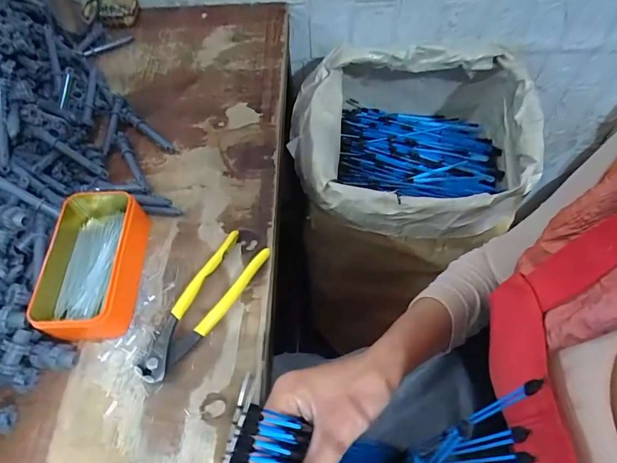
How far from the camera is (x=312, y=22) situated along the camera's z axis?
2.107ft

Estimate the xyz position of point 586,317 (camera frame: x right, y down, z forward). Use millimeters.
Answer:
(167, 51, 235)

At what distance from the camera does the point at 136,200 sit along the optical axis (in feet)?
1.41

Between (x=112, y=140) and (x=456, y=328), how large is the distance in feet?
1.48

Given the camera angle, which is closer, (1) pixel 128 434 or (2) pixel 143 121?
(1) pixel 128 434

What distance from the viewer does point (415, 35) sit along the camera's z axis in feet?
2.34

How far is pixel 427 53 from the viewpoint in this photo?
66.2cm

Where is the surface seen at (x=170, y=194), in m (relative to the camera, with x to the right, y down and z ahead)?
(-0.166, -0.045, 0.472)

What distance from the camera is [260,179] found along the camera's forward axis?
18.41 inches

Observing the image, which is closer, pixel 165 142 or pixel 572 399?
pixel 572 399

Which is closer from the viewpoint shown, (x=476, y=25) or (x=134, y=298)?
(x=134, y=298)

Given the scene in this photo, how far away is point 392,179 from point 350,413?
0.48m

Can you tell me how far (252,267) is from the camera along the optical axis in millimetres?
402

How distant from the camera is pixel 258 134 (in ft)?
1.65

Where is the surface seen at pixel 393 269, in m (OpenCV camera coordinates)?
(0.142, 0.063, 0.655)

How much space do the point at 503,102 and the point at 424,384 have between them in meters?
0.57

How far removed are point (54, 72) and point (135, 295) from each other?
317 millimetres

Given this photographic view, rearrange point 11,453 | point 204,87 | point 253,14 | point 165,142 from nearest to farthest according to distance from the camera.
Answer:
point 11,453
point 165,142
point 204,87
point 253,14

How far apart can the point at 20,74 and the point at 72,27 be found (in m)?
0.16

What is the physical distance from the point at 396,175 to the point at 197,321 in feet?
1.45

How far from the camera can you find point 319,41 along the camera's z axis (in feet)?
2.29

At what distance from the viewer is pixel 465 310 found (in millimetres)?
394

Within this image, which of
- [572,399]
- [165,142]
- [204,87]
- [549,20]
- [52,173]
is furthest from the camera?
[549,20]
